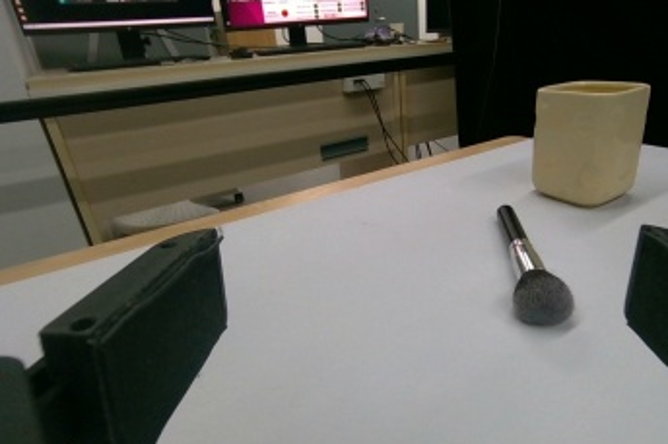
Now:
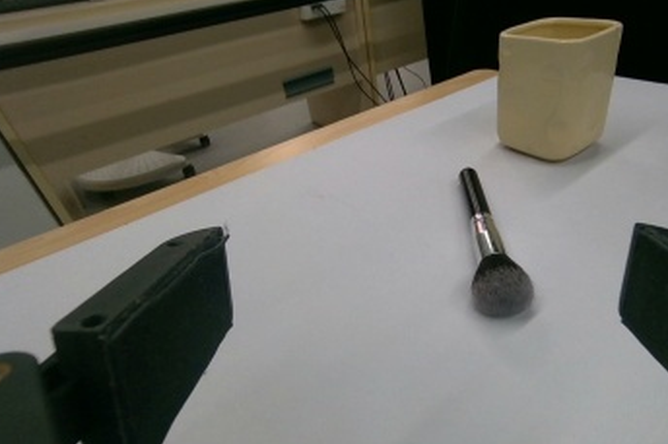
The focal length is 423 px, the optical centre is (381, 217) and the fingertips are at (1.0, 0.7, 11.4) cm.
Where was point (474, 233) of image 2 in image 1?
[513, 256]
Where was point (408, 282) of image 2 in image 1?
[450, 293]
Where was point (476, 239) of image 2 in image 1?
[515, 260]
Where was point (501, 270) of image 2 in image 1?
[543, 278]
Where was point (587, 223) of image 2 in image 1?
[623, 256]
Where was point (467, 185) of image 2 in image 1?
[504, 219]
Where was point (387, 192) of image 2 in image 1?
[427, 223]
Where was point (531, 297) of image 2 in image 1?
[572, 307]
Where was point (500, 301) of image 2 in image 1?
[541, 307]
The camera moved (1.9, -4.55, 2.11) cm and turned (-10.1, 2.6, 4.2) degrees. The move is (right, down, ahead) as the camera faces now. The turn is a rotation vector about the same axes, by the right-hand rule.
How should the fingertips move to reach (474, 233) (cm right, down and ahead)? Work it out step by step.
In image 1: (513, 256)
Lens distortion: small
Without the rotation = (513, 256) rotated by (10.1, -2.6, -4.2) degrees = (492, 172)
Disparity in y = 172 - 233 = -61 px
Pixels from centre = 172 - 217 = -45 px
Depth = (focal length * move down - pixels from centre * move ahead) / disparity = (423 * (-4.55) - (-45) * 2.11) / (-61) = (-1924.65 - (-94.95)) / (-61) = -1829.7 / (-61) = 30.0 cm
Right of the camera = (x - centre x) * depth / focal length = (474 - 381) * 30.0 / 423 = 6.6 cm
Down from the camera = (y - centre y) * depth / focal length = (233 - 217) * 30.0 / 423 = 1.1 cm
From the fingertips = (right, down, depth) - fingertips = (6.6, 1.1, 30.0) - (1.0, 0.7, 11.4) = (5.6, 0.4, 18.6) cm
If I closed now, would that point be between the fingertips? no
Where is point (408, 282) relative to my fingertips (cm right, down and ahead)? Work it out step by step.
In image 1: (450, 293)
Lens distortion: small
Without the rotation = (450, 293) rotated by (10.1, -2.6, -4.2) degrees = (432, 213)
Disparity in y = 213 - 282 = -69 px
Pixels from centre = 213 - 217 = -4 px
Depth = (focal length * move down - pixels from centre * move ahead) / disparity = (423 * (-4.55) - (-4) * 2.11) / (-69) = (-1924.65 - (-8.44)) / (-69) = -1916.21 / (-69) = 27.8 cm
Right of the camera = (x - centre x) * depth / focal length = (408 - 381) * 27.8 / 423 = 1.8 cm
Down from the camera = (y - centre y) * depth / focal length = (282 - 217) * 27.8 / 423 = 4.3 cm
From the fingertips = (right, down, depth) - fingertips = (1.8, 4.3, 27.8) - (1.0, 0.7, 11.4) = (0.8, 3.6, 16.4) cm
If I closed now, would that point be between the fingertips? no
